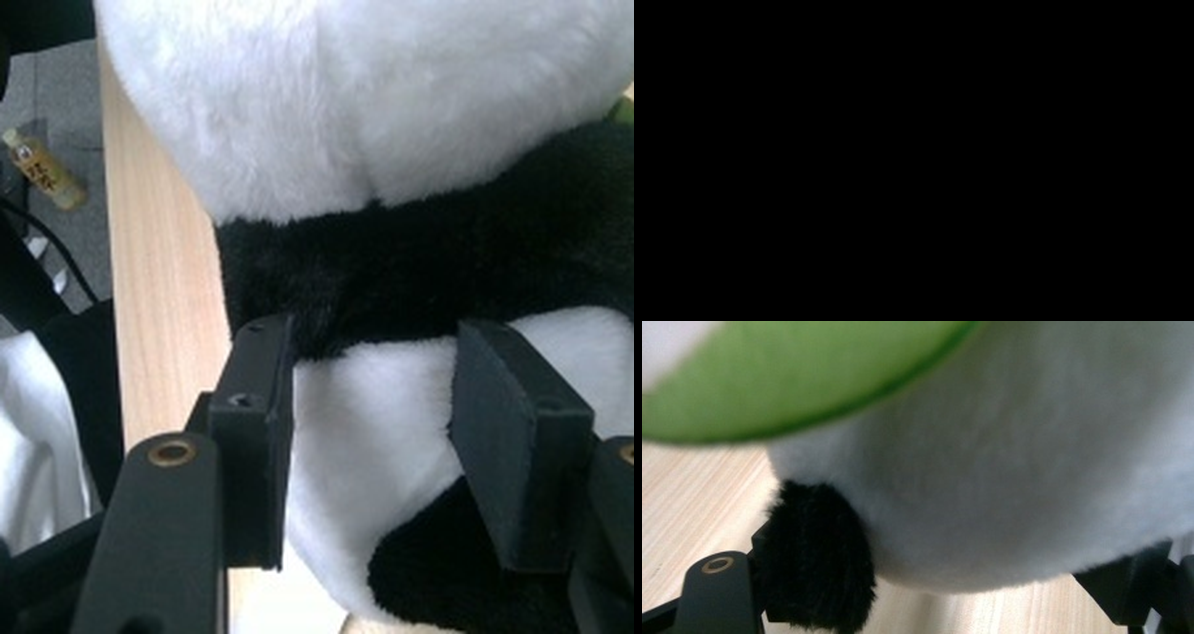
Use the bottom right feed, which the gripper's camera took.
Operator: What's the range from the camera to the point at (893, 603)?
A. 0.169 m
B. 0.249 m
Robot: A.
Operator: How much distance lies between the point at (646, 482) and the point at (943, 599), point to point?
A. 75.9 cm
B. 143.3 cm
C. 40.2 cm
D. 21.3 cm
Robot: D.
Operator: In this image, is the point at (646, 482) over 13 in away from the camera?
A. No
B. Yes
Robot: A.
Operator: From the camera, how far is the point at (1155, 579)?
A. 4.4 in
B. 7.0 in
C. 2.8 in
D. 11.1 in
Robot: C.
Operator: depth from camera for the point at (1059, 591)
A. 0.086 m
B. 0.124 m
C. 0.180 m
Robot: C.
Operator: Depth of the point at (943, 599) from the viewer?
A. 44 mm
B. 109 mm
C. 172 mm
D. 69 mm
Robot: C.
